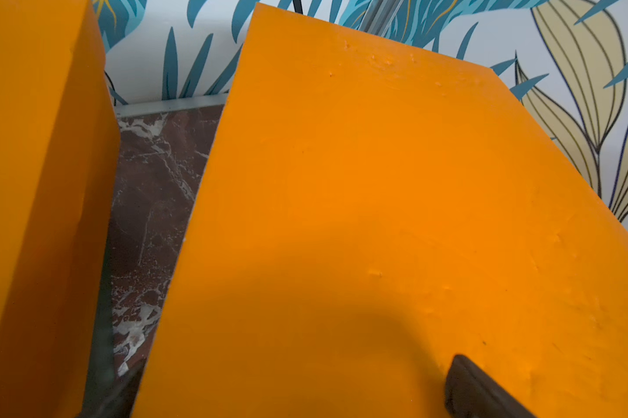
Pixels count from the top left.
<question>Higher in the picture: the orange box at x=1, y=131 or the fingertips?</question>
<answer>The orange box at x=1, y=131</answer>
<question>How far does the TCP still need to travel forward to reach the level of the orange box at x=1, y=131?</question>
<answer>About 0.053 m</answer>
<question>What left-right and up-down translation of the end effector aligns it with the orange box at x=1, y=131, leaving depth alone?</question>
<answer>Left 0.119 m / up 0.059 m</answer>
